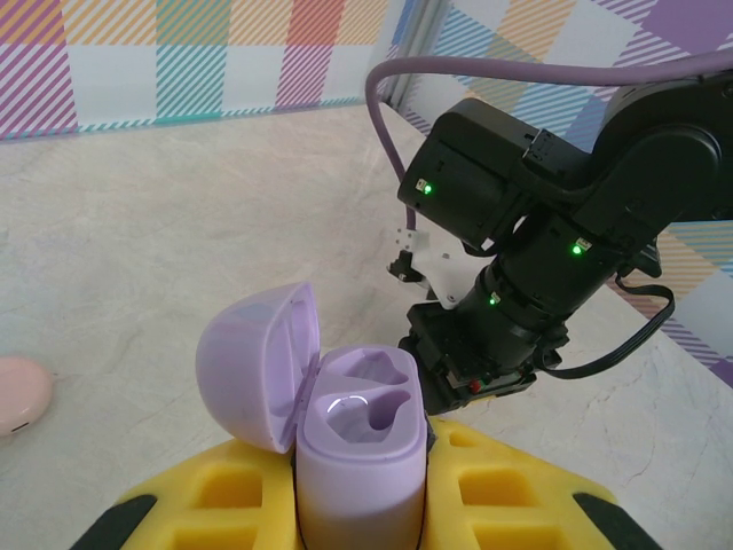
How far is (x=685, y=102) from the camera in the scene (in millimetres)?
176

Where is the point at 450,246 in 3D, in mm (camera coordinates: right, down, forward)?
(72, -24, 359)

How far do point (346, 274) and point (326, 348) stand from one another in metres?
0.096

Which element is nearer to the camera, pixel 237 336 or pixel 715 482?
pixel 237 336

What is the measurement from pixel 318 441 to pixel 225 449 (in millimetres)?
19

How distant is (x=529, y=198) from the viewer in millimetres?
240

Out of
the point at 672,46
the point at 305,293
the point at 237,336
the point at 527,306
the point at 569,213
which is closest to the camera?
the point at 237,336

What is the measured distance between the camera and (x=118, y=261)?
0.376m

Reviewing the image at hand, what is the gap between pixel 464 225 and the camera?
0.253 m

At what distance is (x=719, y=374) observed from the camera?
0.597 m

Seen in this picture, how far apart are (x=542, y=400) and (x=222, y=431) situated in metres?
0.289

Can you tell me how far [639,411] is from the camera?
0.451m

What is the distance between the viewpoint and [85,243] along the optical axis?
1.241 ft

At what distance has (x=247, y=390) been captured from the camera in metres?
0.066

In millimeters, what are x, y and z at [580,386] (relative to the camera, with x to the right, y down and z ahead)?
(221, 111, 448)

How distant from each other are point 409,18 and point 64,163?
22.03 inches

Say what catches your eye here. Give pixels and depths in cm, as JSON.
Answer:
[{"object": "hinged lid", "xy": [258, 361], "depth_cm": 6.5}, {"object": "lilac charging case", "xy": [356, 460], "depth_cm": 6.2}]
